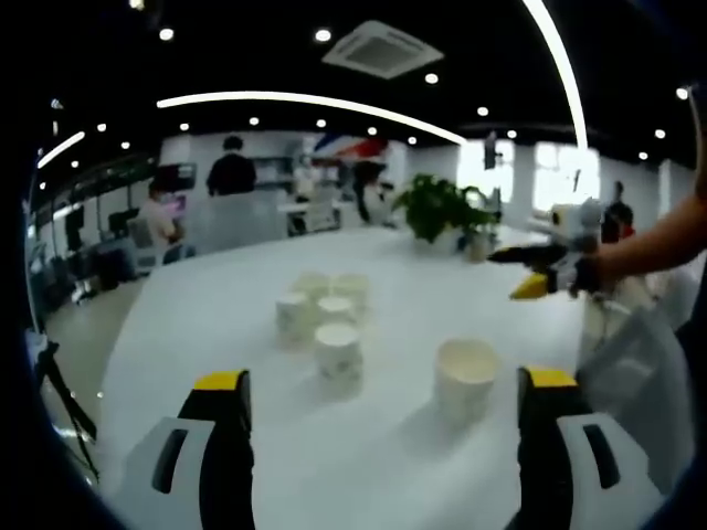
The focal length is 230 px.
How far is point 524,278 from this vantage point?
658mm

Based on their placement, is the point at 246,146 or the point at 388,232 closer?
the point at 388,232

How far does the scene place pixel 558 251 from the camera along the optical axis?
0.925 ft

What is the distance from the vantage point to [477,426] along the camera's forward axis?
0.698 ft

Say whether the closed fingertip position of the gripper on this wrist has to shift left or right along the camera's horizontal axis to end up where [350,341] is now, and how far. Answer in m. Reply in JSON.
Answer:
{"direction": "left", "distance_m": 0.027}

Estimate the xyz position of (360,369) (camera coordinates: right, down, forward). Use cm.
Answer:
(-2.1, 12.0, 27.2)

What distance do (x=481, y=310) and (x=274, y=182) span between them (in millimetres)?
4962

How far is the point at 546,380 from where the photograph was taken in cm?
7.7

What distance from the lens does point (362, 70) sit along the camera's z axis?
2.062 m

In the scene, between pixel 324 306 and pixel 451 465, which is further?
pixel 324 306

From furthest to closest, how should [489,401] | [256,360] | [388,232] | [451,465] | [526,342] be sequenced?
[388,232] > [526,342] > [256,360] > [489,401] > [451,465]

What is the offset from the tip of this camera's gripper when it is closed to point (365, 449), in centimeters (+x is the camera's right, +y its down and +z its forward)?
(-1.0, 13.5, 6.9)

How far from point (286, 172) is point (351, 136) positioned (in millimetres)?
1907

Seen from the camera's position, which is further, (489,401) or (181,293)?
(181,293)

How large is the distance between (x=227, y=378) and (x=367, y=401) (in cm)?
21.8

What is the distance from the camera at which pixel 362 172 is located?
5.813 ft

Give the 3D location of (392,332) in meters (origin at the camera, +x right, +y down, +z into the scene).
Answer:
(0.027, 0.108, 0.406)

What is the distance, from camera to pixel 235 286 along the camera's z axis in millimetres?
563

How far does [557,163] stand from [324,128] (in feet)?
17.518

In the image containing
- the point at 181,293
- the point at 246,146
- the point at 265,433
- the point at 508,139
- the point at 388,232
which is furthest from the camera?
the point at 508,139

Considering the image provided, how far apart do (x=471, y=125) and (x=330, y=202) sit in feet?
12.325

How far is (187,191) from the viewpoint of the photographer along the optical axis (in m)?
1.998

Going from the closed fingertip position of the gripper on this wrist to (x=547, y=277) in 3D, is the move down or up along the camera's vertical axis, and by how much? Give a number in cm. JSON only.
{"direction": "up", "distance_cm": 4.3}

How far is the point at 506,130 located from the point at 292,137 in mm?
4785

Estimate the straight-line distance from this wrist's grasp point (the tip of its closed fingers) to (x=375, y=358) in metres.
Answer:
0.231

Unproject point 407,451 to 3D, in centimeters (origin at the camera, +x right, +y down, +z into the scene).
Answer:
(3.1, 18.7, 19.2)

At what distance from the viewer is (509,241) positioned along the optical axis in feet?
3.908
